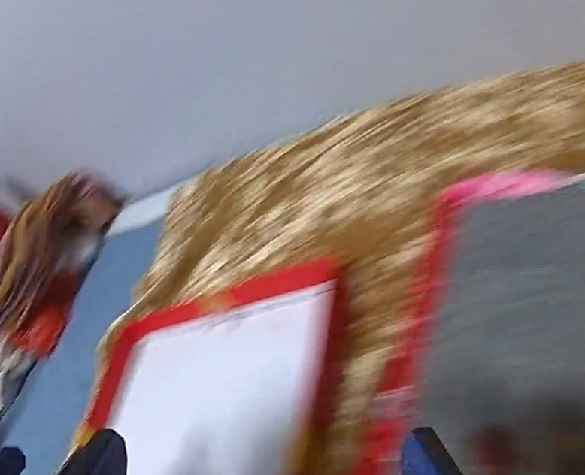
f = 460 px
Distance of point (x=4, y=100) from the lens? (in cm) ~60.6 centimeters
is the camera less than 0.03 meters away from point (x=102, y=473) Nope
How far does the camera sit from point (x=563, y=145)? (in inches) ~9.5 inches
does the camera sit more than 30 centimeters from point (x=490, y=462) Nope
